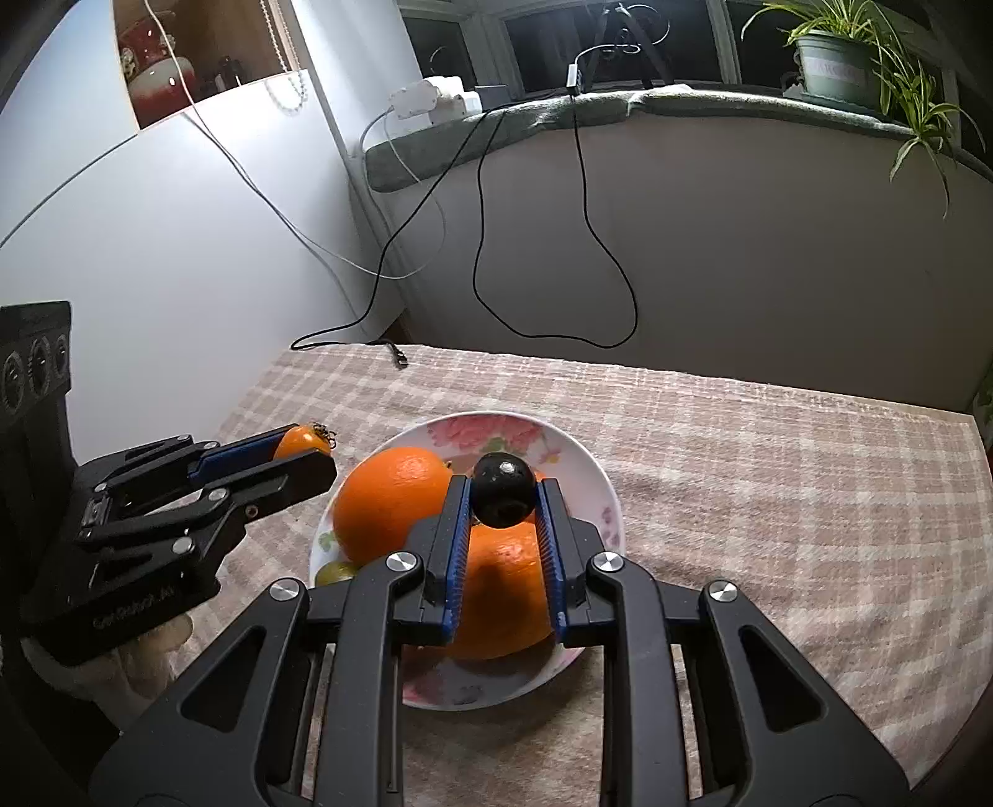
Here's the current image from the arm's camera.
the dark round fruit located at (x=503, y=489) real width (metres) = 0.020
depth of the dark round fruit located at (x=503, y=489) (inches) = 4.3
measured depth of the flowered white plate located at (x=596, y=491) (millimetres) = 188
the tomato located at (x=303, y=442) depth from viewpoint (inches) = 5.4
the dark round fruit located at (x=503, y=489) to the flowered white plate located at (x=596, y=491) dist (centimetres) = 9.5
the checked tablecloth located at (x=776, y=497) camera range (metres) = 0.178
